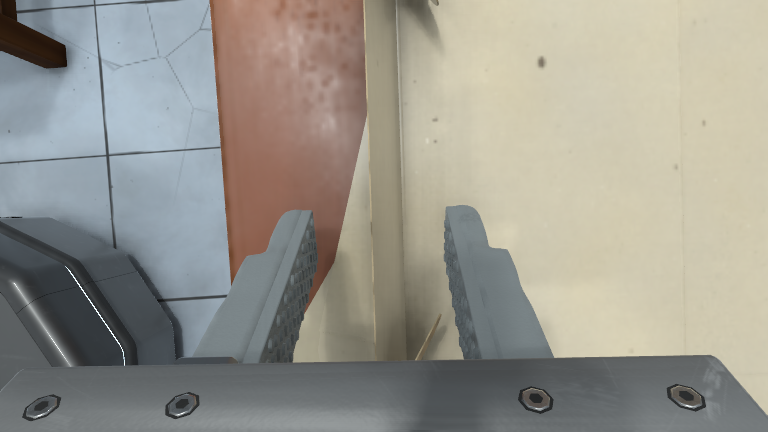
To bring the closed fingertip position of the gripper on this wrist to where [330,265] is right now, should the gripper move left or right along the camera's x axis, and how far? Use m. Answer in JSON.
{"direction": "left", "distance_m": 0.021}

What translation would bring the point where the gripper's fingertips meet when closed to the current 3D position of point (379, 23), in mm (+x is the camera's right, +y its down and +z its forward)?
(0, -77, 13)

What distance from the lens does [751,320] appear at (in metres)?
0.201

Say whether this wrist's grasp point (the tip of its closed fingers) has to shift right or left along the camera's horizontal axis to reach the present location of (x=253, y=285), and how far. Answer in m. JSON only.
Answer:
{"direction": "left", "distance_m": 0.031}

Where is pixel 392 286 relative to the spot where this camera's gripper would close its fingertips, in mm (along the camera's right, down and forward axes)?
(5, 21, 21)

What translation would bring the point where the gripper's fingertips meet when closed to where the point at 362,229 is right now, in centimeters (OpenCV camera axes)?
(-0.8, 0.0, 4.0)

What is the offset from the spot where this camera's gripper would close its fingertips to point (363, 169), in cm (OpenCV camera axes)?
(-0.7, -2.6, 4.0)

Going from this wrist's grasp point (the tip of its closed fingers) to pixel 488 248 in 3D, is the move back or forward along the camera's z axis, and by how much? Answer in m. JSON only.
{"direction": "back", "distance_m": 0.033}

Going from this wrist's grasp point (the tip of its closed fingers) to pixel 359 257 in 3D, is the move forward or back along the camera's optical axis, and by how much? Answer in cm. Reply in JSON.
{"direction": "forward", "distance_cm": 4.0}

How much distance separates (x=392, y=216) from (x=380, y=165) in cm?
2.4

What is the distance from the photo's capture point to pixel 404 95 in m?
0.202

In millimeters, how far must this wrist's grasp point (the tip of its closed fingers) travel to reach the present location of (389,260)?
21

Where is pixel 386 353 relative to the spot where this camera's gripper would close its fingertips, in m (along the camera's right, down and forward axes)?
(0.002, 0.044, 0.011)

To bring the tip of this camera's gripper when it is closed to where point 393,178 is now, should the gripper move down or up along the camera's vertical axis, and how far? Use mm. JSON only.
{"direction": "up", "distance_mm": 21}

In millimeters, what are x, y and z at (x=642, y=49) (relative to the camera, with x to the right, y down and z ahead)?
(107, -69, 200)

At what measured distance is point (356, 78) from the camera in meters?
0.204

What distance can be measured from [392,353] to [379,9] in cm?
12.8

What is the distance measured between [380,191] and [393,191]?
1.8cm

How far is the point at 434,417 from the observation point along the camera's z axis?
0.066 meters

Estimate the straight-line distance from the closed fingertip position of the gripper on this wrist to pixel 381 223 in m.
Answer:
0.010
